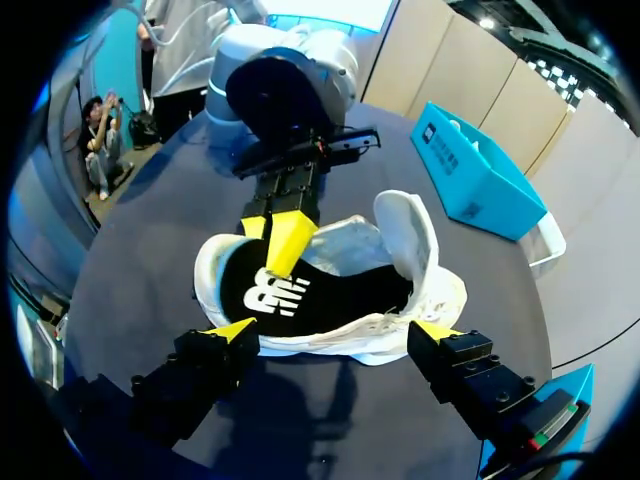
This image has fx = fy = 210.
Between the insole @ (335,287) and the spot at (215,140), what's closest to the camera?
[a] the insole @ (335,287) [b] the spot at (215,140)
a
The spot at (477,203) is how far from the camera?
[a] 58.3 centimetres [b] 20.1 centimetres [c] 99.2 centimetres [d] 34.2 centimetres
d
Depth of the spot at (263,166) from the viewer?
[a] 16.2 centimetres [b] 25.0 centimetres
a
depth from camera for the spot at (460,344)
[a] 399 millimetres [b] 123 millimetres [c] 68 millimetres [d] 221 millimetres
c
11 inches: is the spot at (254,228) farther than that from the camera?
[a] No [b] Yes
a
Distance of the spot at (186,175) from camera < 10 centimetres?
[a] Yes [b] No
b
